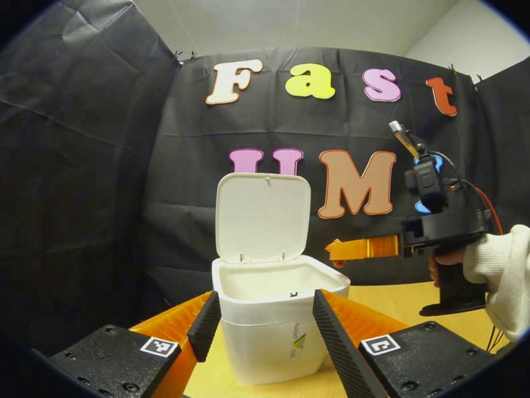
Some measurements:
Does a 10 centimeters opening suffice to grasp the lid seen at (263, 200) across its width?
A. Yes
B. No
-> B. No
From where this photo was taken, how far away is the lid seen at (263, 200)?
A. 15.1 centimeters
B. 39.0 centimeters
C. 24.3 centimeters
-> B. 39.0 centimeters
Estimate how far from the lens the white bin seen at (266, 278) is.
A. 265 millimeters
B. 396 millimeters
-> B. 396 millimeters
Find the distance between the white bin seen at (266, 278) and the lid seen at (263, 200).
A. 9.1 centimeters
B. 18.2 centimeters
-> B. 18.2 centimeters
